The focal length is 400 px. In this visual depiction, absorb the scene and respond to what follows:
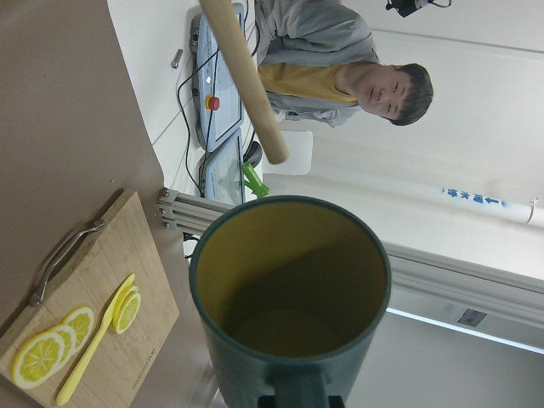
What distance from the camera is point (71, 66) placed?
0.384 meters

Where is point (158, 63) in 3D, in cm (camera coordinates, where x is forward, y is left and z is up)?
(70.5, 20.3, 25.5)

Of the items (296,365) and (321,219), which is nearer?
(296,365)

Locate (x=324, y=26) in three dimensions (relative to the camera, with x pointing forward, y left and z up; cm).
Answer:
(143.3, -18.8, 65.2)

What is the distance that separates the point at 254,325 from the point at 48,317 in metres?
0.296

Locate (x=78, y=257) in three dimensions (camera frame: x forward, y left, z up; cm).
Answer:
(44.2, 21.7, -5.7)

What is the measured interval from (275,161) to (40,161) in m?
0.304

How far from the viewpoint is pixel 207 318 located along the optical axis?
0.447 ft

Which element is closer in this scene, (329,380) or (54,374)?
(329,380)

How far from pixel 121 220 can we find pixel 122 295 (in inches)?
4.12

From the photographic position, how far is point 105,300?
50.2 cm

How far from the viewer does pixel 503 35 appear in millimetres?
2055

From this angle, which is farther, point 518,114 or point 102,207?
point 518,114

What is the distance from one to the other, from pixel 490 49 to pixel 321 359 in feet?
8.105

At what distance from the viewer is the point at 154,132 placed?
0.741m

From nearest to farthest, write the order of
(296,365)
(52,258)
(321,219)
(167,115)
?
(296,365) < (321,219) < (52,258) < (167,115)

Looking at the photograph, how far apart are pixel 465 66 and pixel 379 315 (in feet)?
8.068

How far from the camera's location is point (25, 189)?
0.364 m

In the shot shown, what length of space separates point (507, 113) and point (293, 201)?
2572 mm

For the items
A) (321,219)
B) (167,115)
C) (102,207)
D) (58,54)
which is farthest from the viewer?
(167,115)

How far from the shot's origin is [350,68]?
144.5 centimetres

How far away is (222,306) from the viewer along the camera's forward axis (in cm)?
19.8

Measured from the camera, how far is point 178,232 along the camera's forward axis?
2.242 ft
